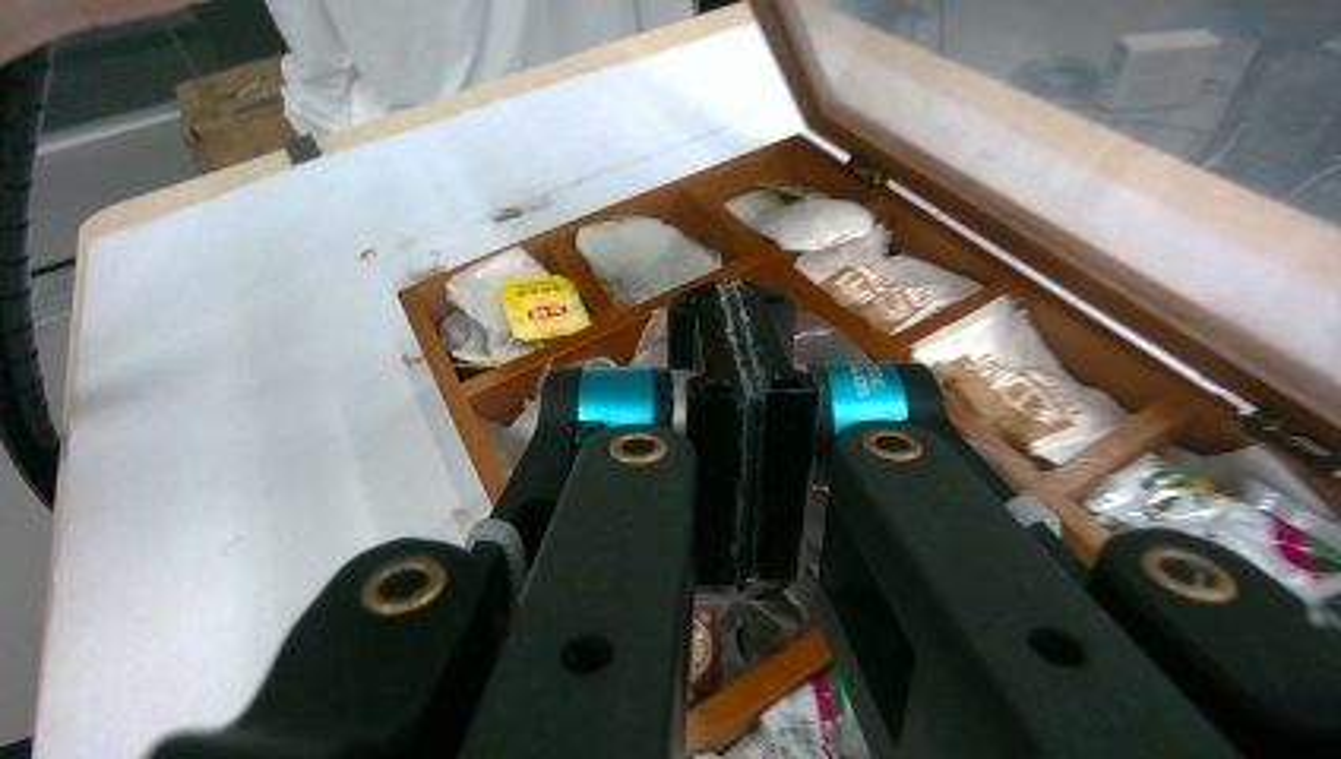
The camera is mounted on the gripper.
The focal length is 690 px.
Prompt: For the lid and the yellow tag at (x=542, y=305) to be equally far from the camera by moving only the lid, should the lid go toward the camera or away from the camera?
Response: away from the camera

Prompt: Moving sideways, through which edge could the lid leave the frame only after the longer trip: left or right?
Response: left

Prompt: Would the yellow tag at (x=542, y=305) need a longer hook than the lid to pull it in to the camera?
Response: yes

Prompt: Measuring each object's horizontal distance from the right edge of the image, which is closer, the yellow tag at (x=542, y=305) or the lid?
Response: the lid

